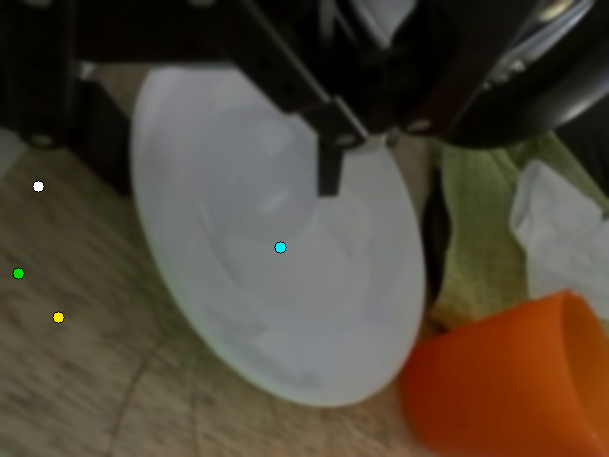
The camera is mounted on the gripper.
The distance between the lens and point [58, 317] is thirteen centimetres.
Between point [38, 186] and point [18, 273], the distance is three centimetres.
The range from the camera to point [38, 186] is fourteen centimetres.
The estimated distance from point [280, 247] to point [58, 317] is ten centimetres.
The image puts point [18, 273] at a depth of thirteen centimetres.
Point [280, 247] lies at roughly twenty-one centimetres from the camera.
